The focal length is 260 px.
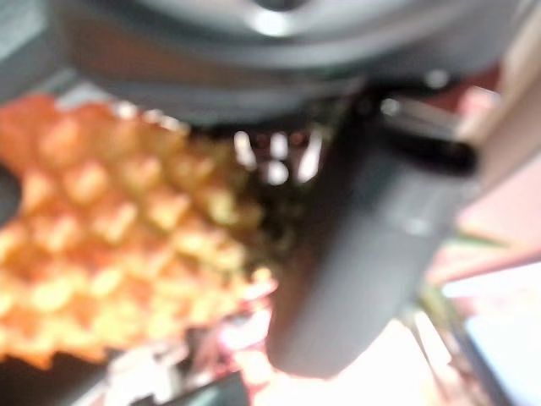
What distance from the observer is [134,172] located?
9.0 cm

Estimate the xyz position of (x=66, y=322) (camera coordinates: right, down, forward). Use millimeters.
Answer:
(-74, 37, 88)

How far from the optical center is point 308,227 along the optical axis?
0.06m

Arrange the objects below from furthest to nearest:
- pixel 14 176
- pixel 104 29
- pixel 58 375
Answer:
pixel 58 375, pixel 14 176, pixel 104 29

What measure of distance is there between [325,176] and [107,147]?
8.0 cm

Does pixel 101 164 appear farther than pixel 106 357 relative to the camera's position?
No

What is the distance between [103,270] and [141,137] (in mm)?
48

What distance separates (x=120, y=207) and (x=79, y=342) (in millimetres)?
53

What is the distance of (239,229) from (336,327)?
52mm

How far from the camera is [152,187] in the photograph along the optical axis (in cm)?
9.1

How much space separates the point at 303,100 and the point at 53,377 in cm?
16.1

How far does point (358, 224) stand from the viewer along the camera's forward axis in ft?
0.16

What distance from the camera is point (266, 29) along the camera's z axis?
43mm

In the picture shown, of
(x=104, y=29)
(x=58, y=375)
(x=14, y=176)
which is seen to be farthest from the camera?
(x=58, y=375)

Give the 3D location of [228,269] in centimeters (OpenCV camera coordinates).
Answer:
(-2.1, 2.2, 10.2)

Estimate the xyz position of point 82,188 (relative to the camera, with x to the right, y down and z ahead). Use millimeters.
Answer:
(-66, -8, 85)

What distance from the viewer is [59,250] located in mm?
81

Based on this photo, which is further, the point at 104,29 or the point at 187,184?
the point at 187,184

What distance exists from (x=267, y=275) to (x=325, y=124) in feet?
0.21

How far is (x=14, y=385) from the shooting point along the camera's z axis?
0.11 metres

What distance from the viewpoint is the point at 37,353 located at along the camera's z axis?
8.8cm

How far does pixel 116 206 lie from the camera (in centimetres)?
8.6

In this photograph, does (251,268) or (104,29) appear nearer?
(104,29)
